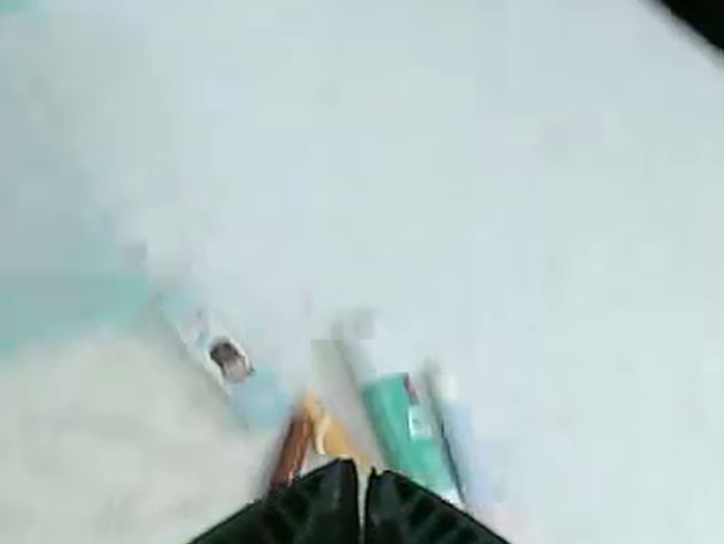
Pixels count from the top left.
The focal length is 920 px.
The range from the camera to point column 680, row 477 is 15 in.
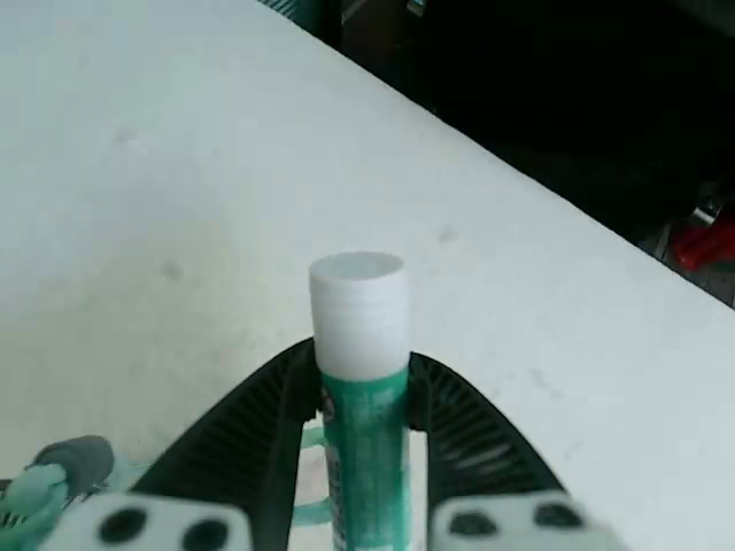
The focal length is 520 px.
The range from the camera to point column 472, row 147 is 19 in.
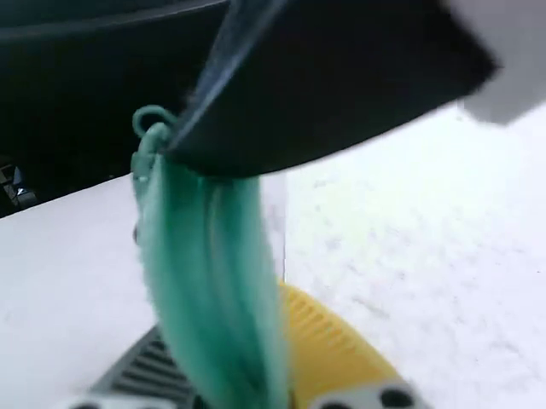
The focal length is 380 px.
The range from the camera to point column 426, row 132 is 21 in.
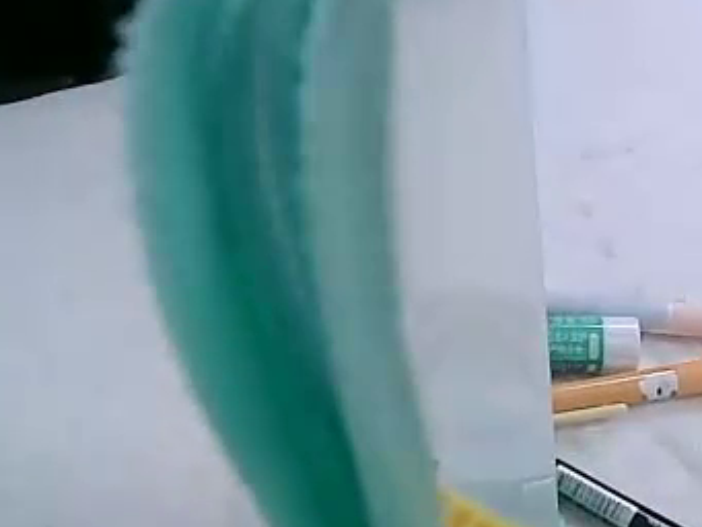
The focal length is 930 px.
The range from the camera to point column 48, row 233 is 16 in.
